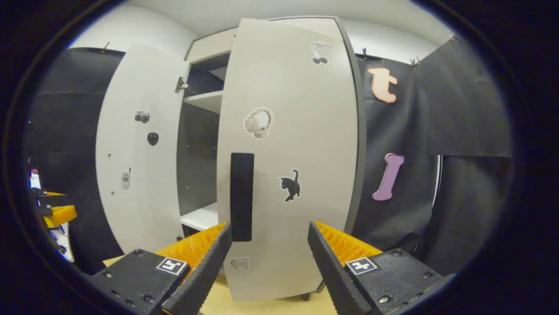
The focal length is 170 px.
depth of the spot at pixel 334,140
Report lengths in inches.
approx. 11.5 inches
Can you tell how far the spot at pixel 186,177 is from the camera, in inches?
approx. 19.0 inches
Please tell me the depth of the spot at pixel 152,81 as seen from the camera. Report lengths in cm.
approx. 29.1 centimetres
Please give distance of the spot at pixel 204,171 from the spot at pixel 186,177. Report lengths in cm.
approx. 10.2 centimetres
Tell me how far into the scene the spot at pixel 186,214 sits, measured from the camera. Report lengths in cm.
approx. 47.8 centimetres
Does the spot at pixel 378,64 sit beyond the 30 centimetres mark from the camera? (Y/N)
Y
